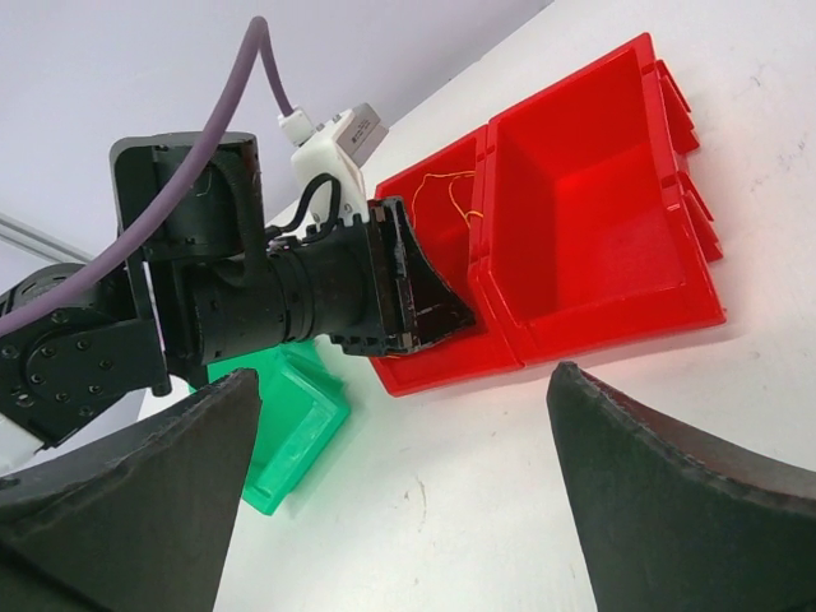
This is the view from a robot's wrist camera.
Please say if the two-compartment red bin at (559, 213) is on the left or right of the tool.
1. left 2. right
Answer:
2
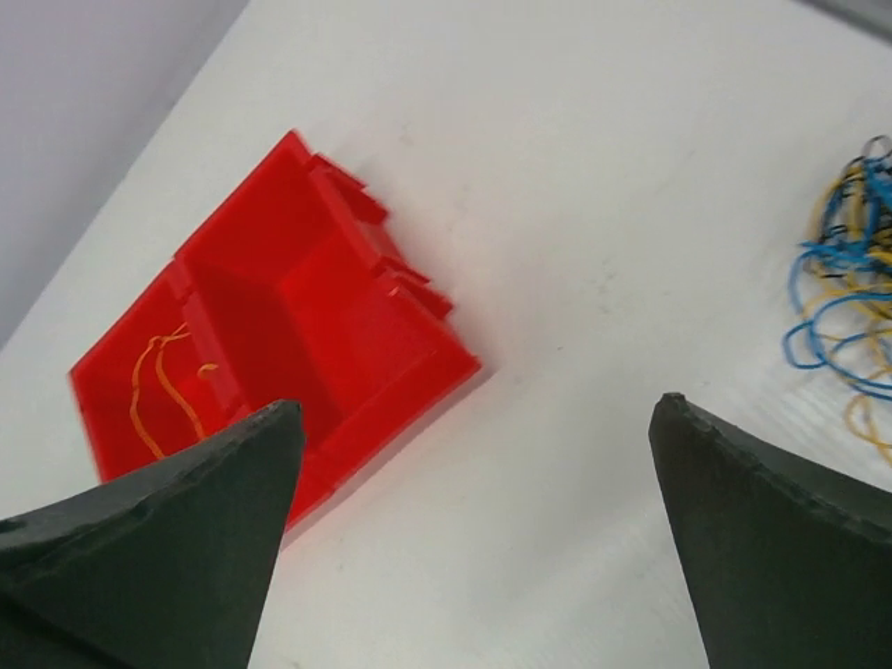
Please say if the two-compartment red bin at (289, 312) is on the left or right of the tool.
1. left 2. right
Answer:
1
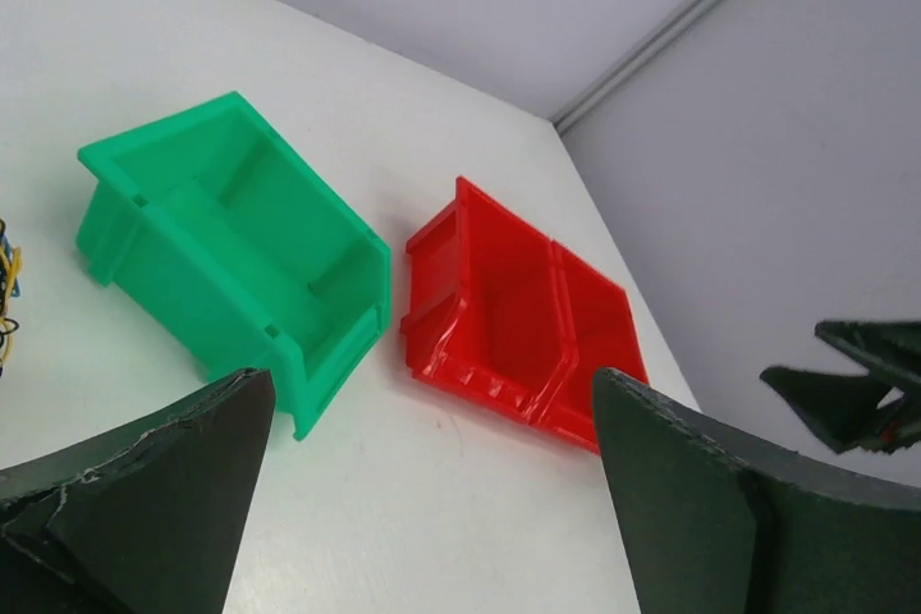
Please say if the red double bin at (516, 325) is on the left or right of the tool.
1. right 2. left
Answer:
1
